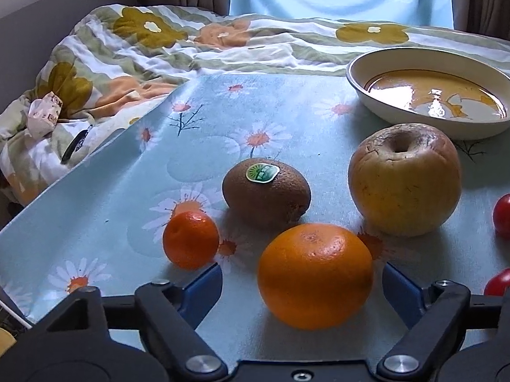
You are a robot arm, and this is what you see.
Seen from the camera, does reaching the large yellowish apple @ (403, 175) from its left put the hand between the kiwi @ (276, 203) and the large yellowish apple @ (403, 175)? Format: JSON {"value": "yes"}
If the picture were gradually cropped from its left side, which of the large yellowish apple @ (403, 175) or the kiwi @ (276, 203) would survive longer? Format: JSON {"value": "the large yellowish apple"}
